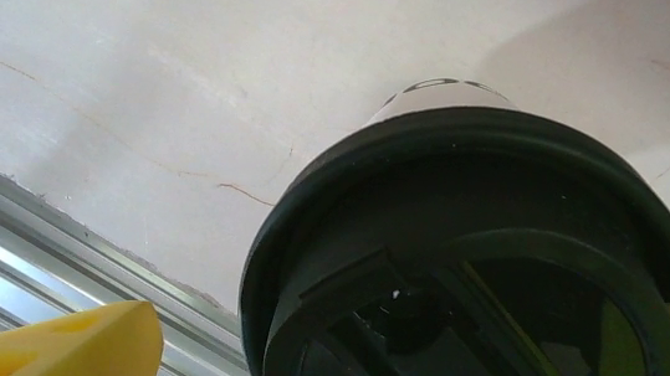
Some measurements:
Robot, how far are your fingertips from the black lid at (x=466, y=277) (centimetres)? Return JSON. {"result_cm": 2.6}
